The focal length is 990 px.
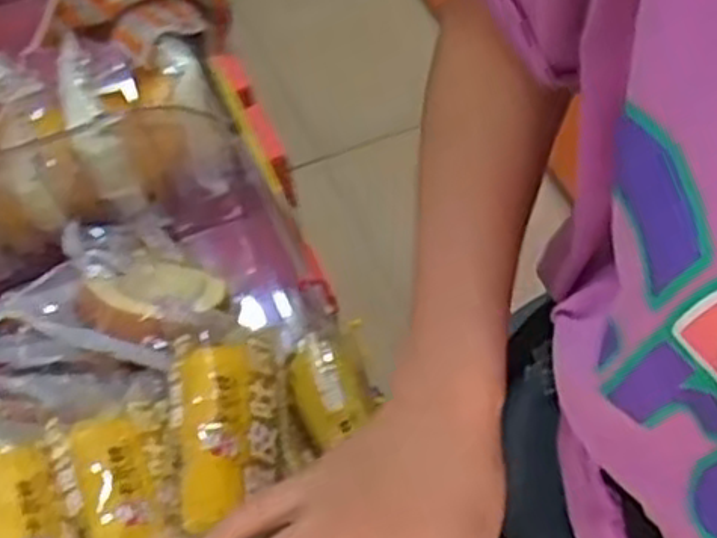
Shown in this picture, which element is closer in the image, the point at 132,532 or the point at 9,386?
the point at 132,532

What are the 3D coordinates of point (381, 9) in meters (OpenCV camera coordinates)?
(0.045, -0.519, 2.000)

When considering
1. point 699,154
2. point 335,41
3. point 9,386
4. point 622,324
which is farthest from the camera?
point 335,41

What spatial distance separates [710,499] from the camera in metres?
0.32

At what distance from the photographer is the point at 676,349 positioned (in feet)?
0.96

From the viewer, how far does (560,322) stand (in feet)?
1.43

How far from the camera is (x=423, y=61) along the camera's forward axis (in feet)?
6.48

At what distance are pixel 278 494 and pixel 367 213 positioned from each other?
1358 mm

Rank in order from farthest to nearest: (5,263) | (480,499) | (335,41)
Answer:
(335,41) → (5,263) → (480,499)

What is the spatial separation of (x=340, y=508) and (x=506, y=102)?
0.20 metres

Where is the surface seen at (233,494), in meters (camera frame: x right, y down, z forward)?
(-0.065, 0.116, 0.504)

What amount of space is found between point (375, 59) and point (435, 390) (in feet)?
5.13

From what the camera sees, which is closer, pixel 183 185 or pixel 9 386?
pixel 9 386

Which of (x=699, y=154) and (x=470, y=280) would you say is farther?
(x=470, y=280)

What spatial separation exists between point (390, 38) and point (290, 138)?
344 mm

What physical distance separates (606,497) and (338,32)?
1.63m

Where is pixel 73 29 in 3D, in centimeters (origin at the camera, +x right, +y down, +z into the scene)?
(-22.1, -18.5, 76.9)

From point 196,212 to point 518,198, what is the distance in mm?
401

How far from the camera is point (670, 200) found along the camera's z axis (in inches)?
11.11

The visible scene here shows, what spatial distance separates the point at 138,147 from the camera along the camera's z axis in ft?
2.35

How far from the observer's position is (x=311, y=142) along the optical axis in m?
1.79

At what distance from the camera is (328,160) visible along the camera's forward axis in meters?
1.78

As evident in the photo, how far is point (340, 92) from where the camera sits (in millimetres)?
1862
